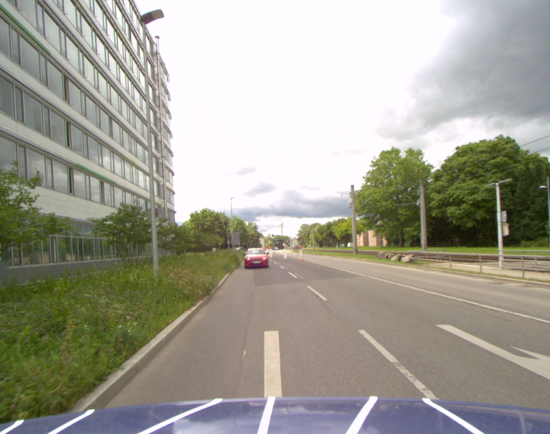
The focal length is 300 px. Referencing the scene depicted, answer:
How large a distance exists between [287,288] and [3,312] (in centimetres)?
861

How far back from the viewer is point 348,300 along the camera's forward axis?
29.8 ft

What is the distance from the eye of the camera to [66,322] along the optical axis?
174 inches

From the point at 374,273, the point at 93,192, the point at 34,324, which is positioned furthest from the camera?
the point at 93,192

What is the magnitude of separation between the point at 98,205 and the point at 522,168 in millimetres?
46600

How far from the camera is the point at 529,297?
8.66 meters

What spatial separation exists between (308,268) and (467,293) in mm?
12165

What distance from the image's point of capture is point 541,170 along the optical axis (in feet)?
120

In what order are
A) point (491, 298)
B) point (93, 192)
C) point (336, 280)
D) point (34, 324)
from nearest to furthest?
1. point (34, 324)
2. point (491, 298)
3. point (336, 280)
4. point (93, 192)

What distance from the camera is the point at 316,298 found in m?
9.49

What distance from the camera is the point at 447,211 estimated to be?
42.0 metres

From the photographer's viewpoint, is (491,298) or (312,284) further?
(312,284)

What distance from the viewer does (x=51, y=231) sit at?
816cm

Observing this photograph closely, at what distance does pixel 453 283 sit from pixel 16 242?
14.5 metres

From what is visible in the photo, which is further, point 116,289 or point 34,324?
point 116,289

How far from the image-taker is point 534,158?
3997 cm

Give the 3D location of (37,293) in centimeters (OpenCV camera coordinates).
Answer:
(-572, 185, 702)

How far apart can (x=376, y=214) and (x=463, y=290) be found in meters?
41.7

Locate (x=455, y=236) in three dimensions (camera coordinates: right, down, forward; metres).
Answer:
(33.79, 3.96, 56.96)

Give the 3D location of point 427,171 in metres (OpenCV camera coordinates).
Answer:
(23.76, -6.88, 48.39)

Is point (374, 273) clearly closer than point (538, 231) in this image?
Yes

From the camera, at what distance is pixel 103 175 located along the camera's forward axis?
1041 inches

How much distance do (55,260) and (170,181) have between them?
98.6 feet
